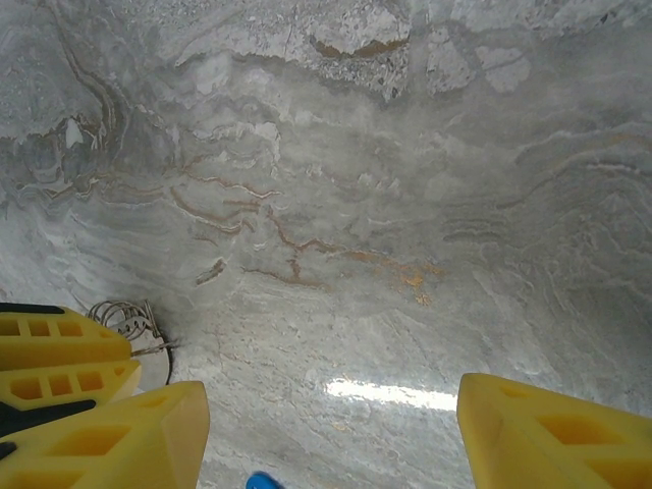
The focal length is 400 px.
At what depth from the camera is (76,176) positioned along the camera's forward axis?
257 millimetres

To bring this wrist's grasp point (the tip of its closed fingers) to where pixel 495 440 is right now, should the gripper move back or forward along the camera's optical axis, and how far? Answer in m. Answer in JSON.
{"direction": "back", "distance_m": 0.018}

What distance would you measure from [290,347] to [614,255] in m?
0.120

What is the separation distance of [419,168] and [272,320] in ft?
0.297

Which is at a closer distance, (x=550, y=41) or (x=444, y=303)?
(x=550, y=41)

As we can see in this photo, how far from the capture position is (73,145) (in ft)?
0.834

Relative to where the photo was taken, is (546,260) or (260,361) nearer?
(546,260)

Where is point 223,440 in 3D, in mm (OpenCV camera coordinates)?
(-53, 100, 201)

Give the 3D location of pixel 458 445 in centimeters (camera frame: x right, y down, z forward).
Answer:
(4.5, 6.8, 13.4)

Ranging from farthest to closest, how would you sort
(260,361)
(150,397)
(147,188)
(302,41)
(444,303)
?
(147,188)
(260,361)
(302,41)
(444,303)
(150,397)

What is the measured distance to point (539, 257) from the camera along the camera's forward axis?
115 mm

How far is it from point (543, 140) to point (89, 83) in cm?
24.9

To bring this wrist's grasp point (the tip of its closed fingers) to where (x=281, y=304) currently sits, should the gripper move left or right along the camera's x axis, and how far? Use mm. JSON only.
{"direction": "left", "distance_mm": 21}

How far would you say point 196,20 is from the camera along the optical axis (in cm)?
18.2

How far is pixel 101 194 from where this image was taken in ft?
0.793

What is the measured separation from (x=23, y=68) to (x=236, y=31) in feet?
0.702

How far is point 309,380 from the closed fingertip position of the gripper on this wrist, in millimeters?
77

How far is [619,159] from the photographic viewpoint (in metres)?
0.102

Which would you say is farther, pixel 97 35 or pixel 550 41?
pixel 97 35

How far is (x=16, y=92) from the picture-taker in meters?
0.292

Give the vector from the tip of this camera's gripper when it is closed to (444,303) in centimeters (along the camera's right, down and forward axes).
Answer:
(3.8, -1.6, 3.8)

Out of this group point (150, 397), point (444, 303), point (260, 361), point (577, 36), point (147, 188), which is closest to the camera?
point (150, 397)

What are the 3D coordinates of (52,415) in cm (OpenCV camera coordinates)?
(-10.3, 6.4, 14.8)

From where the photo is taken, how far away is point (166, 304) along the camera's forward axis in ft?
0.709

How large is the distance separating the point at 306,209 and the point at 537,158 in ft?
0.272

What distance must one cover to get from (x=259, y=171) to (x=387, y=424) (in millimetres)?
113

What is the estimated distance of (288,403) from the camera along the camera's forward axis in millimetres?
174
